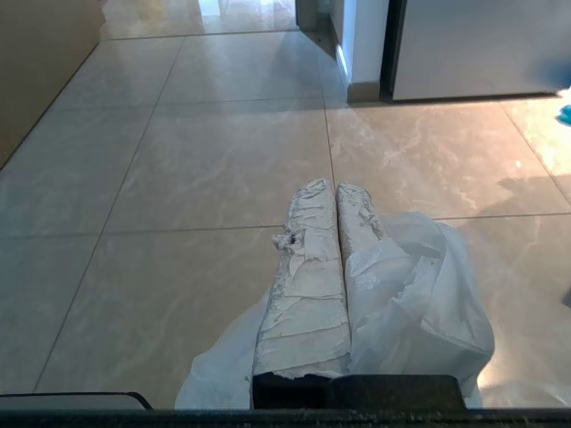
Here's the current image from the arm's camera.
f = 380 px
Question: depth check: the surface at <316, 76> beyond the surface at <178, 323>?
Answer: yes

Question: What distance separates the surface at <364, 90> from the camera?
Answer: 135.9cm

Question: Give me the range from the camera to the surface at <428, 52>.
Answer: 122.3cm

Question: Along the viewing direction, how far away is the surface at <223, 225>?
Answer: 101.4cm

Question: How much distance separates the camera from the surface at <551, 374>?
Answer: 71.9cm

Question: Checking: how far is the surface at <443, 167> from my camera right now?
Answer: 112.2cm

